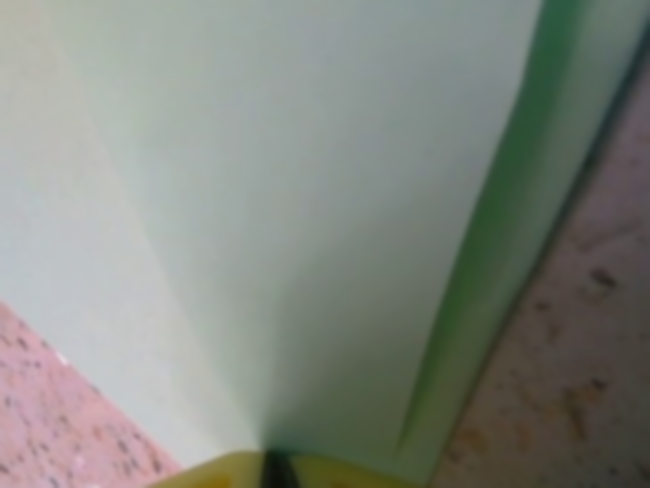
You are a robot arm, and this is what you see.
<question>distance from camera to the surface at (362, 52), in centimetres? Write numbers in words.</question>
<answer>six centimetres</answer>
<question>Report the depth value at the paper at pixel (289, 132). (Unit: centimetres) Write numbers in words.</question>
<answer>seven centimetres</answer>
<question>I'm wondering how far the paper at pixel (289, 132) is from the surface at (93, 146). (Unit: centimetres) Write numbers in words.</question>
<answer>three centimetres</answer>
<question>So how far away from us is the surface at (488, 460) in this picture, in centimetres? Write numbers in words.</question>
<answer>seven centimetres</answer>
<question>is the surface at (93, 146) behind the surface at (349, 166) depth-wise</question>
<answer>yes</answer>
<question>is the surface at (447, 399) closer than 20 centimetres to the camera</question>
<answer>yes</answer>
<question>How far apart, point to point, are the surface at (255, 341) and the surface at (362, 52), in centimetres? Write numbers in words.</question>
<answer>four centimetres</answer>
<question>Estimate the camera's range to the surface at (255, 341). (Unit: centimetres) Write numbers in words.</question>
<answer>nine centimetres</answer>
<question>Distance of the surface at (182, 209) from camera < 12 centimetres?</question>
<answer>yes</answer>
